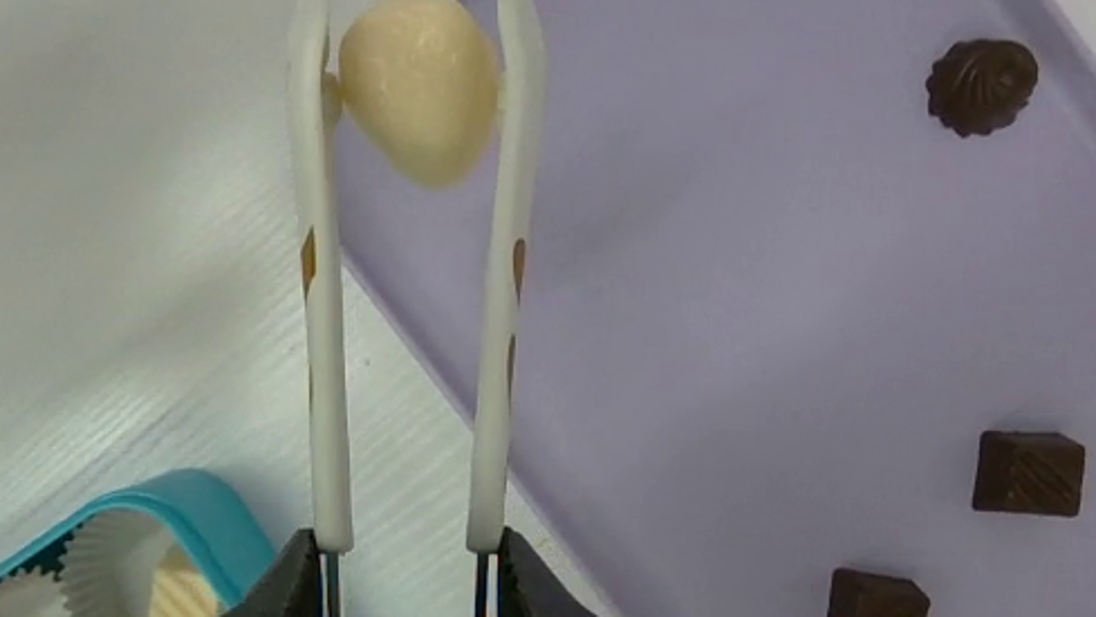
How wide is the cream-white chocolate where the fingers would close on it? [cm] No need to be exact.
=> 3
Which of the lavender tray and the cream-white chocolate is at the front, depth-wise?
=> cream-white chocolate
